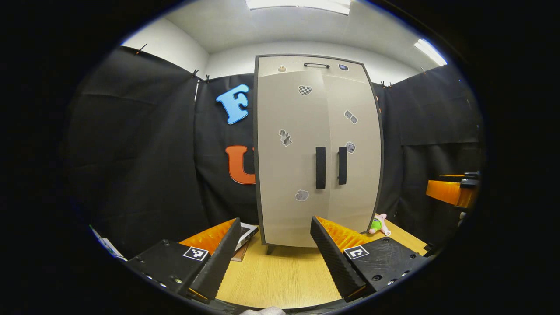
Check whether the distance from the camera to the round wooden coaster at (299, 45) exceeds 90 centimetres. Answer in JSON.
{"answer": null}
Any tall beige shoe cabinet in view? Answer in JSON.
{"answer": true}
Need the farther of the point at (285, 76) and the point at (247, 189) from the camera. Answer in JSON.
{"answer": "point at (247, 189)"}
